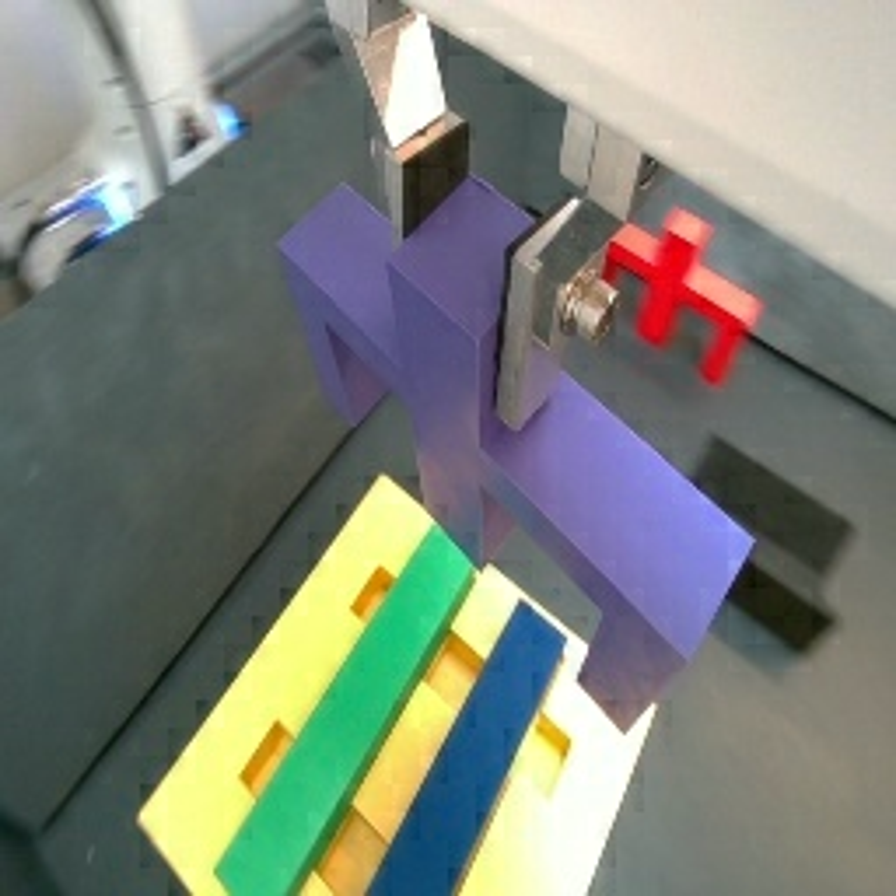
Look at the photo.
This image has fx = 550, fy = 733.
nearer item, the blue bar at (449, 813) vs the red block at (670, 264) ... the blue bar
